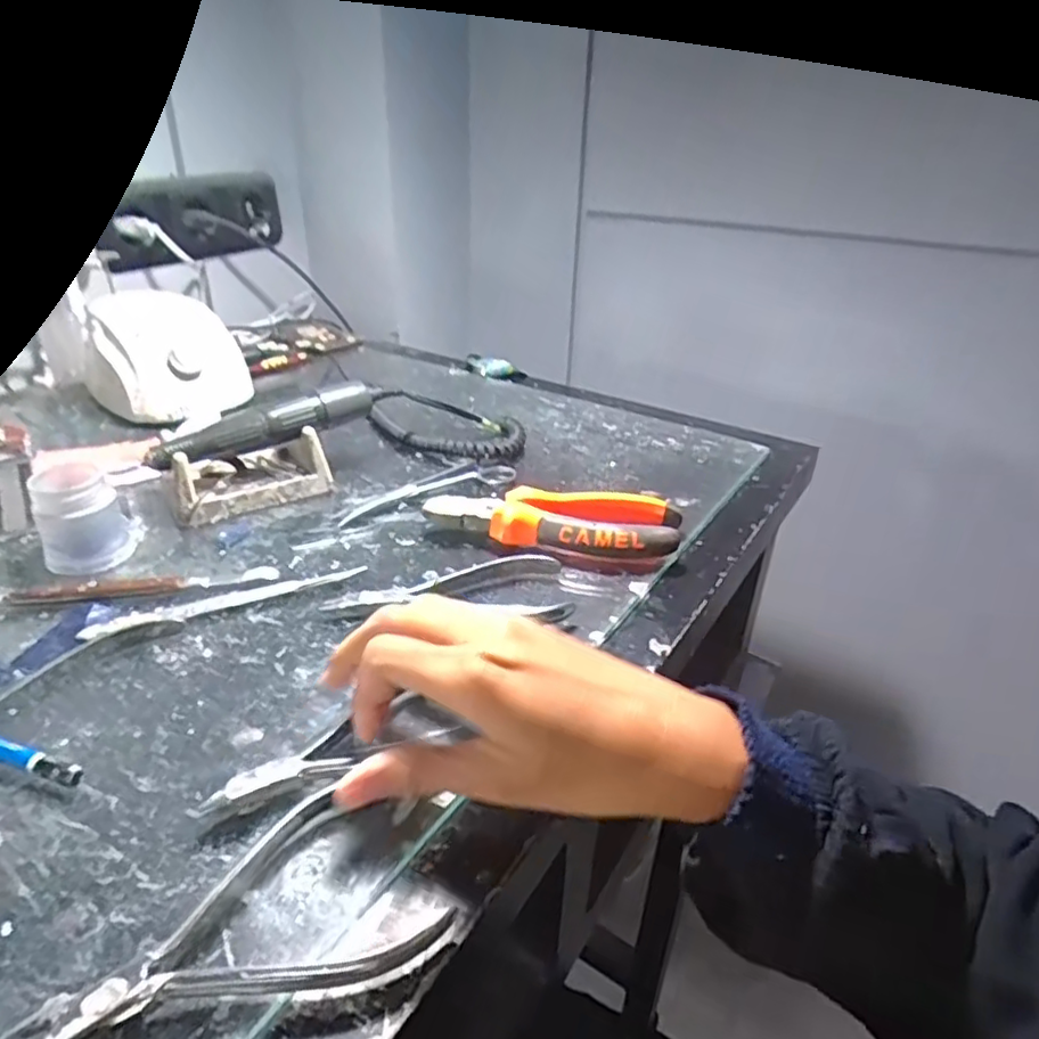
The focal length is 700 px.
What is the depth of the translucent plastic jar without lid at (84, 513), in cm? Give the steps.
Edges: (37, 533), (140, 533)
Real size across the view ≈ 5.8 cm
Size in pixels = 140 − 37 = 103 px
Distance from the camera = focal length × real size ÷ size in pixels = 700 × 5.8 ÷ 103 = 39.4 cm
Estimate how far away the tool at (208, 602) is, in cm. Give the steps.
Edges: (77, 635), (365, 571)
Real size across the view ≈ 15.5 cm
Size in pixels = √((365 − 77)² + (635 − 571)²) = 295 px
Distance from the camera = focal length × real size ÷ size in pixels = 700 × 15.5 ÷ 295 = 36.8 cm
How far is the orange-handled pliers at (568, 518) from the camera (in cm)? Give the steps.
Edges: (422, 509), (680, 531)
Real size across the view ≈ 15.9 cm
Size in pixels = √((680 − 422)² + (531 − 509)²) = 259 px
Distance from the camera = focal length × real size ÷ size in pixels = 700 × 15.9 ÷ 259 = 43.0 cm
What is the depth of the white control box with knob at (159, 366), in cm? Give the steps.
Edges: (84, 370), (249, 370)
Real size across the view ≈ 13.9 cm
Size in pixels = 249 − 84 = 165 px
Distance from the camera = focal length × real size ÷ size in pixels = 700 × 13.9 ÷ 165 = 59.0 cm
